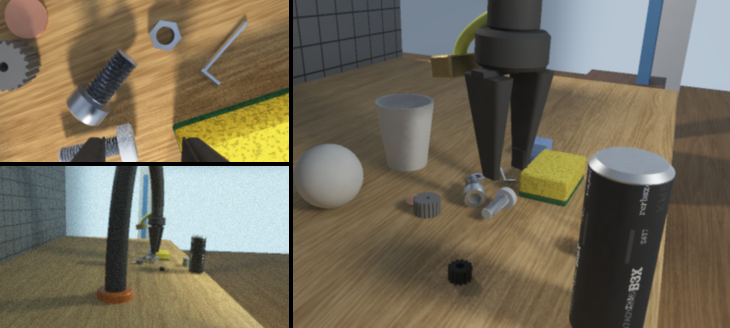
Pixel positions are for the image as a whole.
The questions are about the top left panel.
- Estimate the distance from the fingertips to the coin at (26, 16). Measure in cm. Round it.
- around 10 cm
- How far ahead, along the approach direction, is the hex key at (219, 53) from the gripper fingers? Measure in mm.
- around 32 mm
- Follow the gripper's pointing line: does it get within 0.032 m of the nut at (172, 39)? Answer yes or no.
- no
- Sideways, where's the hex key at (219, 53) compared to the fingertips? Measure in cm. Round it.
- right: 5 cm
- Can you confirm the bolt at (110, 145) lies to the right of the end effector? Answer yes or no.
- no
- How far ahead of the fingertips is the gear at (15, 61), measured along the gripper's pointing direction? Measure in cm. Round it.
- around 2 cm
